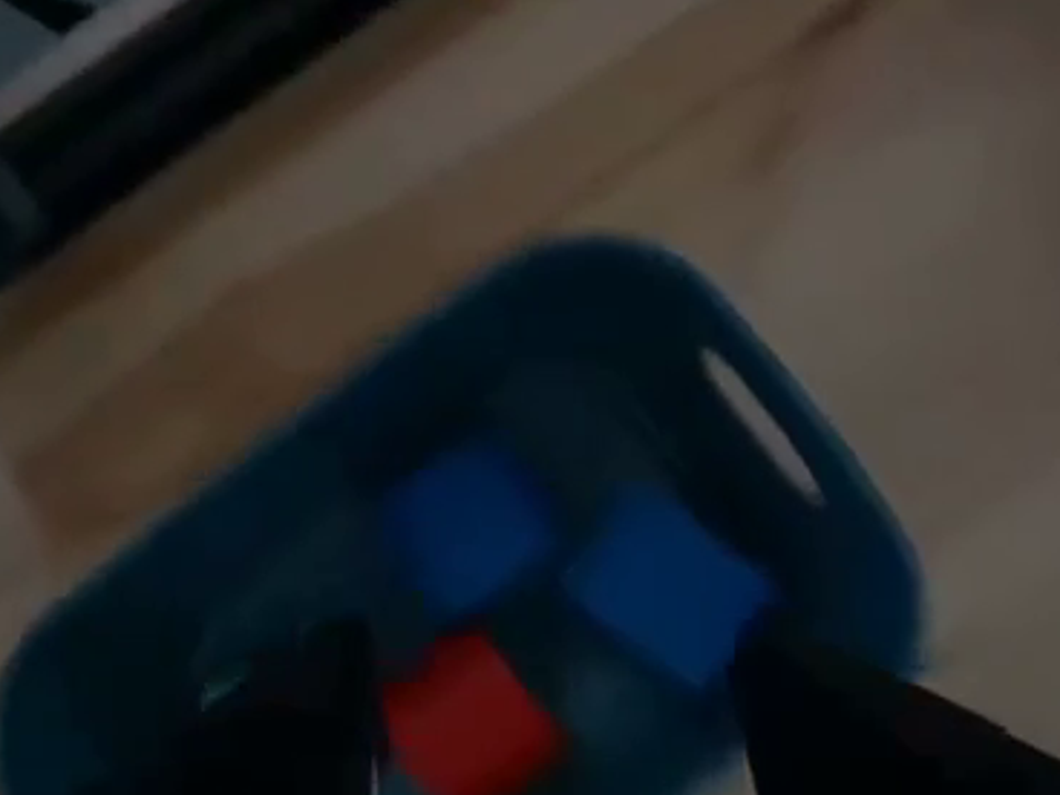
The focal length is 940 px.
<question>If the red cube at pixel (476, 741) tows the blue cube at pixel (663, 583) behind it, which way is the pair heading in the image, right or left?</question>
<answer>left</answer>
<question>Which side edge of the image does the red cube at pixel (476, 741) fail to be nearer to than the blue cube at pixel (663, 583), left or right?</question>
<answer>right</answer>
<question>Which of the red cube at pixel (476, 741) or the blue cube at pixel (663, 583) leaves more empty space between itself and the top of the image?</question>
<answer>the red cube</answer>
